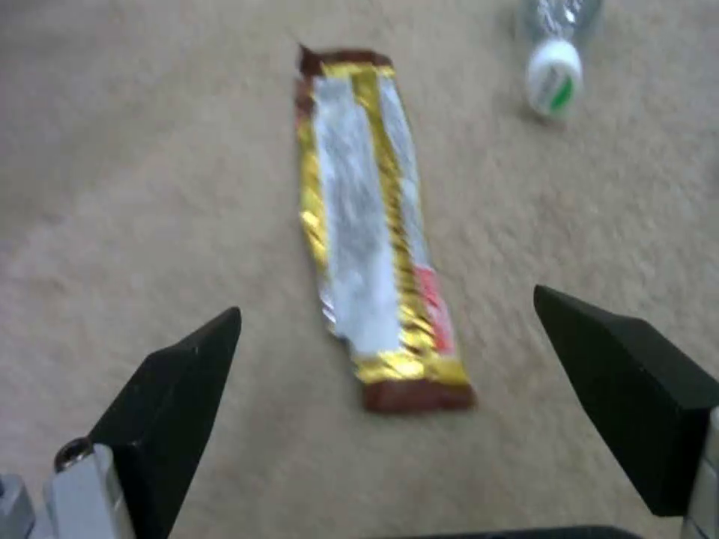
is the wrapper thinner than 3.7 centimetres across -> no
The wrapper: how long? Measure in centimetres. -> 19.9 centimetres
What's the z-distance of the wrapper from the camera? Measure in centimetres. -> 17.5 centimetres
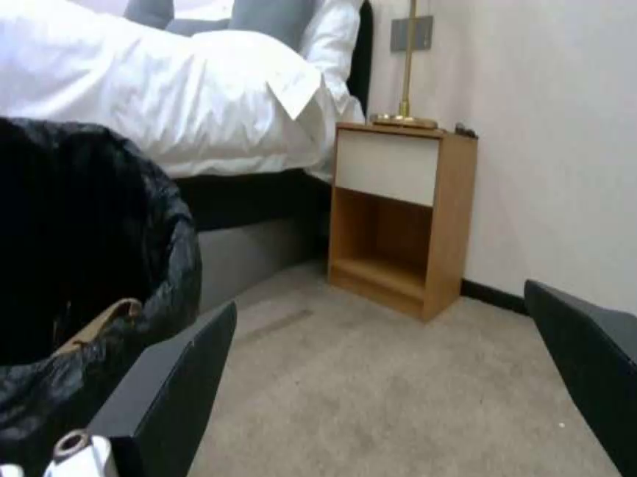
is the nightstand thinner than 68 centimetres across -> yes
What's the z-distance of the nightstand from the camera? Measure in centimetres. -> 146.1 centimetres
